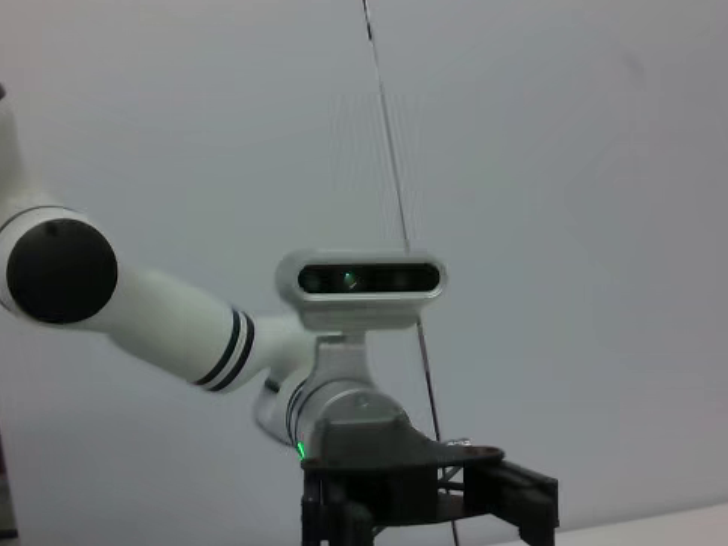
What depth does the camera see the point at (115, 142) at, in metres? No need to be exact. It's roughly 0.83 metres from the lens.
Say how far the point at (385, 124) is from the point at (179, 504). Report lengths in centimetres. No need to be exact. About 40 centimetres, straight-line.
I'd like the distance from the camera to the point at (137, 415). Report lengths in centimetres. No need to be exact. 84 centimetres or so.
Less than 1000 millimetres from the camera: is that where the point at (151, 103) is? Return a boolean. true
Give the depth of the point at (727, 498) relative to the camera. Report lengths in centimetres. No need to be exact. Estimated at 88 centimetres.
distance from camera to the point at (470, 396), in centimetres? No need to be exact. It's 86 centimetres away.
